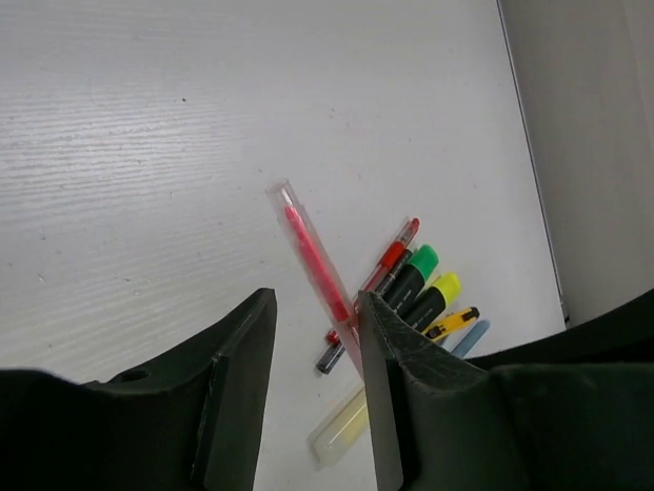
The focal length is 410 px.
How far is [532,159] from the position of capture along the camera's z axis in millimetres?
612

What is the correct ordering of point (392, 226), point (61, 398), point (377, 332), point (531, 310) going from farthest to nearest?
point (531, 310)
point (392, 226)
point (377, 332)
point (61, 398)

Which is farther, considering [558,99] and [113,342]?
[558,99]

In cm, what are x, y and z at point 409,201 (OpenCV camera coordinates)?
(7.9, -4.2, 39.8)

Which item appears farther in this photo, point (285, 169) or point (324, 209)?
point (324, 209)

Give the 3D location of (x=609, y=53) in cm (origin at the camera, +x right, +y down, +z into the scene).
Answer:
(39.1, -26.6, 56.4)

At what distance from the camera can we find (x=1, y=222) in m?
0.192

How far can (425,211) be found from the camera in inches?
16.28

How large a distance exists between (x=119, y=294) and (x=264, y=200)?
0.368ft

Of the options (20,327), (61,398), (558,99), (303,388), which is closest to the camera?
(61,398)

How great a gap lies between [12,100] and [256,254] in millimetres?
152

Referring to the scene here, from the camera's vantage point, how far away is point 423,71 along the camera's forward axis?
43.7cm

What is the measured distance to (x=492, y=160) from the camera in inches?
20.47

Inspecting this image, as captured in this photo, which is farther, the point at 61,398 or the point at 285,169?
the point at 285,169

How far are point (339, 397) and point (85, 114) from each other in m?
0.252

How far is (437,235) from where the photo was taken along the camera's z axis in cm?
42.3

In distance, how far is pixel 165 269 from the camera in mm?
240

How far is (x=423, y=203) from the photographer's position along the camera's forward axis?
413 mm

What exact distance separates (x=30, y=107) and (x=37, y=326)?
10.7cm

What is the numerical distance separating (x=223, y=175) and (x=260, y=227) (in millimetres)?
42

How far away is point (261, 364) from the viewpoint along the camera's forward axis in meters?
0.118

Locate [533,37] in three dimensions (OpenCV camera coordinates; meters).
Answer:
(0.316, -0.318, 0.625)

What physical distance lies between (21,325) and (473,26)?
0.564 metres
